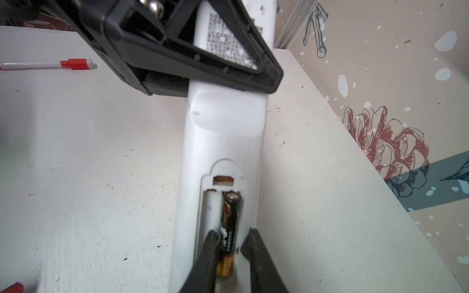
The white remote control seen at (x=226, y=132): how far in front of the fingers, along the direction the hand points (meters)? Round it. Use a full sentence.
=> The approach depth from the fingertips to the white remote control seen at (x=226, y=132) is about 0.03 m.
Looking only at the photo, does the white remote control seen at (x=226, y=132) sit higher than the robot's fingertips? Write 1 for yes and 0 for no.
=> 1.
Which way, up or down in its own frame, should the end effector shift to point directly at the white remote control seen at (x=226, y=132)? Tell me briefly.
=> It's up.
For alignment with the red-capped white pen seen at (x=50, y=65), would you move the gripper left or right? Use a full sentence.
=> In this image, the red-capped white pen seen at (x=50, y=65) sits on the gripper's left.
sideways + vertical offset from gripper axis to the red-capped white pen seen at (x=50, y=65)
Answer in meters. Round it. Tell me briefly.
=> You'd move 0.29 m to the left and 0.07 m up.
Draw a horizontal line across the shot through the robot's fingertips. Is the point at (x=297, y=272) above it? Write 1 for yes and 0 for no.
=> 0.
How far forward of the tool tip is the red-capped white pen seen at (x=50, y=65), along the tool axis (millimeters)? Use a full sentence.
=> To be level with the red-capped white pen seen at (x=50, y=65), the gripper must still advance 235 mm.
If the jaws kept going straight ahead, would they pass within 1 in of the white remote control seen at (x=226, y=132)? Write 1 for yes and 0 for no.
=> 0
